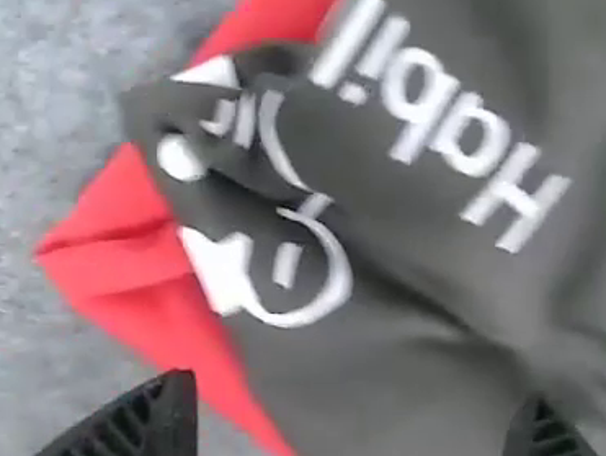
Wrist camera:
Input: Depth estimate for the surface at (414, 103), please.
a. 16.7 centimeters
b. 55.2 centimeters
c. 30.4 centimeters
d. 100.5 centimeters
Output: a
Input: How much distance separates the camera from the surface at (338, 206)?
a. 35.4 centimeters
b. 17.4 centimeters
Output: b
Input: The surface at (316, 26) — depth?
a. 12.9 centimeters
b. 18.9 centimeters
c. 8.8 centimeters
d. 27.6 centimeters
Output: b
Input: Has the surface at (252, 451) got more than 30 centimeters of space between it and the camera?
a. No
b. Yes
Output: a
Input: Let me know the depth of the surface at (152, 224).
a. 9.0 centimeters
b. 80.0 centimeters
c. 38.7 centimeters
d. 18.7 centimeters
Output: d
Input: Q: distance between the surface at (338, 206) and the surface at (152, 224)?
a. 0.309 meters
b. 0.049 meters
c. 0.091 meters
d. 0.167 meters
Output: b
